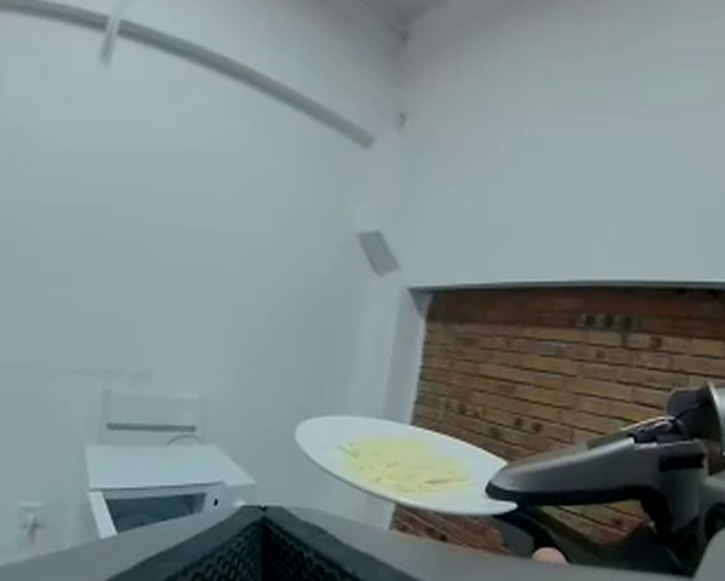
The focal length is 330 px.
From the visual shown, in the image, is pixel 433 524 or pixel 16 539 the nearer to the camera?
pixel 16 539

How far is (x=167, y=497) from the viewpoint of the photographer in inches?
29.82

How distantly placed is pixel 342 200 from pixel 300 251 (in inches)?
13.76

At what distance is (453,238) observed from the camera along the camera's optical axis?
4.884 ft

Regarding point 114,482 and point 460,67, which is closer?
point 114,482

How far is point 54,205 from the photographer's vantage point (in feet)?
2.343

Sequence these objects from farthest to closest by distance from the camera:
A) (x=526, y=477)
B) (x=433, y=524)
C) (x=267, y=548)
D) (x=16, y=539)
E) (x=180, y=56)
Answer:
1. (x=433, y=524)
2. (x=180, y=56)
3. (x=16, y=539)
4. (x=526, y=477)
5. (x=267, y=548)

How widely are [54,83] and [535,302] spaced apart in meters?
1.874

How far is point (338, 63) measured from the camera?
1.514m

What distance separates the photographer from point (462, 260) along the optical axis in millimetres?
1447

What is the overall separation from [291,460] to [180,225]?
3.439 ft

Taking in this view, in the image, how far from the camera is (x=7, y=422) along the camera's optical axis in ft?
1.823

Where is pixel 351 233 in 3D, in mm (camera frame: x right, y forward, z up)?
(-46, 1572, 260)

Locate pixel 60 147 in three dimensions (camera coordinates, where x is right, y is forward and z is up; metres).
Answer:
(-0.867, 0.729, 0.490)

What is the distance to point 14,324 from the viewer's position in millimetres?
609

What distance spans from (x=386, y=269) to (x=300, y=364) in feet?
2.020

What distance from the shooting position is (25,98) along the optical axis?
25.24 inches
